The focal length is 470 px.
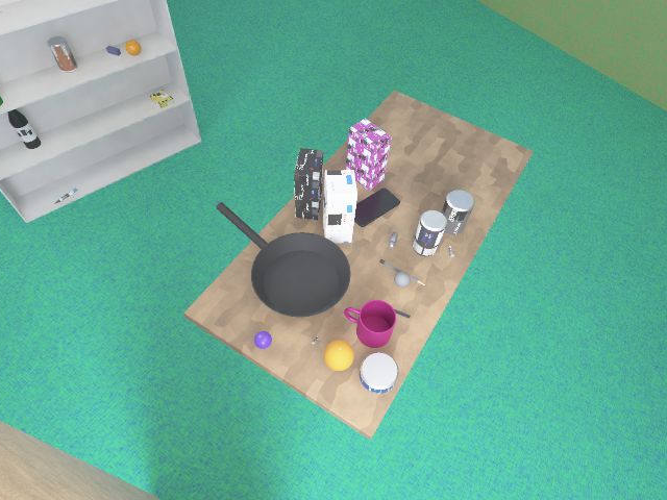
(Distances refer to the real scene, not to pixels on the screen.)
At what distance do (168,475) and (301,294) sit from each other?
3.054 ft

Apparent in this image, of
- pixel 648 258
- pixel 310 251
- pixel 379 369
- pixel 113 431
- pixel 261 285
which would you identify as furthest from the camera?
pixel 648 258

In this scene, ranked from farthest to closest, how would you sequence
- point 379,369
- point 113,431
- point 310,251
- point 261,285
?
point 113,431
point 310,251
point 261,285
point 379,369

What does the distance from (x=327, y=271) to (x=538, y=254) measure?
1.40m

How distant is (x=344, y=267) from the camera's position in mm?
1163

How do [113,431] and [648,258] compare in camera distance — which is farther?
[648,258]

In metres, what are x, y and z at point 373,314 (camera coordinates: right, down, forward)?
(0.096, 0.153, 1.112)

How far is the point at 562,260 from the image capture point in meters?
2.17

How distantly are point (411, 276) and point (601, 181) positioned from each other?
1.85m

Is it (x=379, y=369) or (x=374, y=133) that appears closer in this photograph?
(x=379, y=369)

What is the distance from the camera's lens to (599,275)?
2.13 metres

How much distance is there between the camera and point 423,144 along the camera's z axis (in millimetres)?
1474

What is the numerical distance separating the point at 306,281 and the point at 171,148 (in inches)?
64.15

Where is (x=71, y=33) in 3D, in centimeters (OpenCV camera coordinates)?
(-105.1, -86.8, 191.7)

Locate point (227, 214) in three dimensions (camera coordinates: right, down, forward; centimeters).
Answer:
(-26.8, -9.2, 119.7)

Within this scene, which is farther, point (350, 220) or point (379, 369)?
point (350, 220)

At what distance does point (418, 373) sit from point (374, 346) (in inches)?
33.27

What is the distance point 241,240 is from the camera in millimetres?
2163

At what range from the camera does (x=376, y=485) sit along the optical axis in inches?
63.13

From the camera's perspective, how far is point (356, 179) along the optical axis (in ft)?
4.47

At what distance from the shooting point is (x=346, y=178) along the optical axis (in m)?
1.11

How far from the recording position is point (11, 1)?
1.72 metres

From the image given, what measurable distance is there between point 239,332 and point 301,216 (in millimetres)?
364
